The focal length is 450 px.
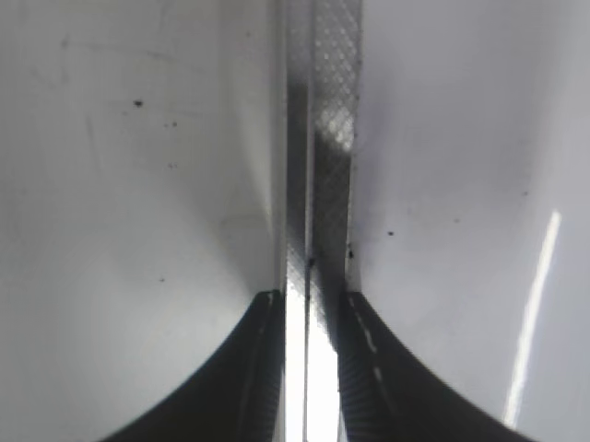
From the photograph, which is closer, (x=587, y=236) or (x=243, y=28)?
(x=243, y=28)

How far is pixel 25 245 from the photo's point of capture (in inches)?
4.68

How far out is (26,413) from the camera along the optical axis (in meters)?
0.137

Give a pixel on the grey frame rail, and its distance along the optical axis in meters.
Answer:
(327, 139), 0.108 meters

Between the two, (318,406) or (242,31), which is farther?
(318,406)

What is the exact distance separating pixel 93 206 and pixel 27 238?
19 mm

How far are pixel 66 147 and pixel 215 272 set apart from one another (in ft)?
0.162

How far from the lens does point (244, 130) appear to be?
115mm

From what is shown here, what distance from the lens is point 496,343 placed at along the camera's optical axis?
0.477 feet

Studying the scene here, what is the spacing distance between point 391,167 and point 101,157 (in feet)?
0.237

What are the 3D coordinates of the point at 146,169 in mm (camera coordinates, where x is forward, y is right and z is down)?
(115, -38, -9)

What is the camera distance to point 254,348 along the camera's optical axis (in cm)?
8.8

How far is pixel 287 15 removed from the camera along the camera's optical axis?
9.8 centimetres

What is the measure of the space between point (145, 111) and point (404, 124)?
0.207ft

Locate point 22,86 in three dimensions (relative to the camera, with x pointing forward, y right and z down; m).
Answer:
(0.106, -0.063, -0.028)

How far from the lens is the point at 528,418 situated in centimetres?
15.9

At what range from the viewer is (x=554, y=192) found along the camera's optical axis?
129mm
